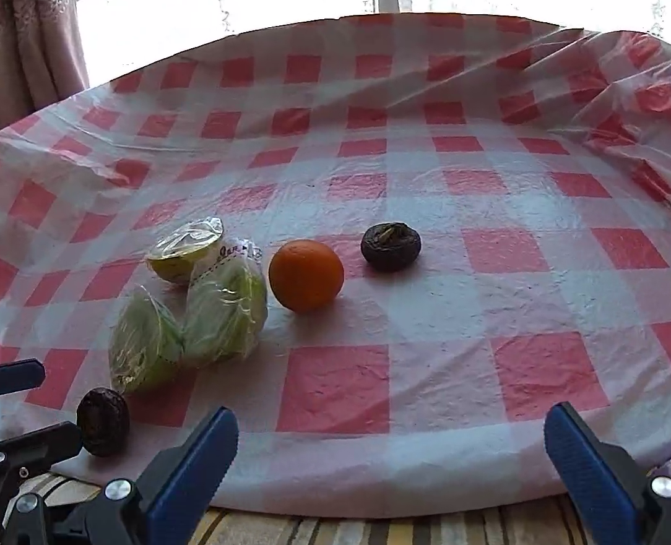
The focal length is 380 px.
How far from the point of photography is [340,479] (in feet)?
0.490

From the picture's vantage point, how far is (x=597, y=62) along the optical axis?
1.206ft

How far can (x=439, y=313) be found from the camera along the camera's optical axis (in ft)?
0.723

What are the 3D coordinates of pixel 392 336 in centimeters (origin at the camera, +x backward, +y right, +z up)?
(-21.3, 3.2, -3.6)

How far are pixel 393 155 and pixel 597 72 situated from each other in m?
0.312

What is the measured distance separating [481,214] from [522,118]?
285mm

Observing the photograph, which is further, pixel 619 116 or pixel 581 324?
pixel 619 116

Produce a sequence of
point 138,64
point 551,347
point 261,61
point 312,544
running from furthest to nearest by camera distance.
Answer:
point 138,64 > point 261,61 > point 551,347 > point 312,544

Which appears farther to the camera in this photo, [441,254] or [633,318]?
[441,254]

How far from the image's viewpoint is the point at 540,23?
46.9cm

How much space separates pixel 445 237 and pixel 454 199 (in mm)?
63

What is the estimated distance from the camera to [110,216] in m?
0.433

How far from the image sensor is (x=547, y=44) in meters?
0.441

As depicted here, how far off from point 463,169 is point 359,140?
0.158m

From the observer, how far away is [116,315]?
0.274 metres

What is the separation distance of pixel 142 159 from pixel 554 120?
59.6 cm

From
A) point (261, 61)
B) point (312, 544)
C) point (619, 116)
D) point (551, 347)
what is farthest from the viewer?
point (261, 61)

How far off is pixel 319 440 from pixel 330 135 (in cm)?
42.9

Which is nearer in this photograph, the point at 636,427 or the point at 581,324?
the point at 636,427

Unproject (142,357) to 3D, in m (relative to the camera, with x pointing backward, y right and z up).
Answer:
(-0.187, -0.107, -0.044)

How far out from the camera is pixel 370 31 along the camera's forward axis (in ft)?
1.755

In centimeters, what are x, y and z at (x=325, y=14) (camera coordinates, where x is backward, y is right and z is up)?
(-63.8, -3.9, 51.6)

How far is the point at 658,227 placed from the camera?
25.4cm
